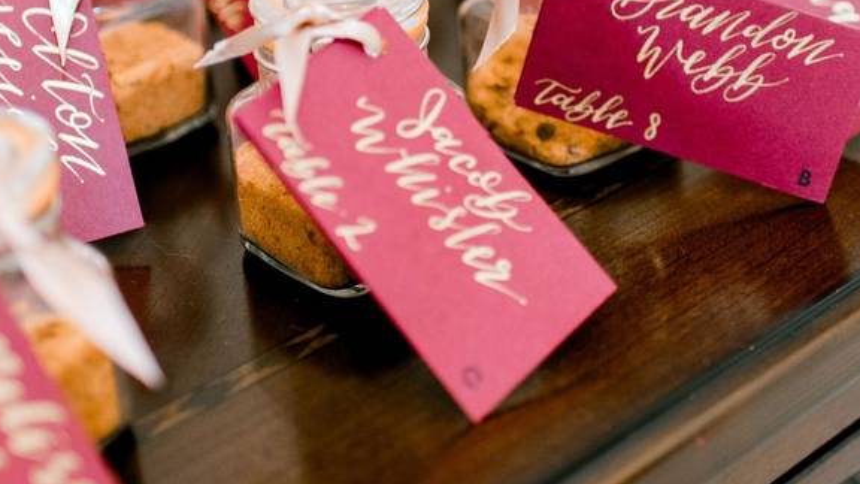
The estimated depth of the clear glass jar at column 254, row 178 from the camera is 48 cm.
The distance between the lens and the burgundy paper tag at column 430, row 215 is 45 cm.
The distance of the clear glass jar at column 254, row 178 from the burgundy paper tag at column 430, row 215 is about 5 cm.
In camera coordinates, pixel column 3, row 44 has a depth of 49 cm.
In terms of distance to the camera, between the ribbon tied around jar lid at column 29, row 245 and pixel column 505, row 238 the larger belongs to pixel column 505, row 238.
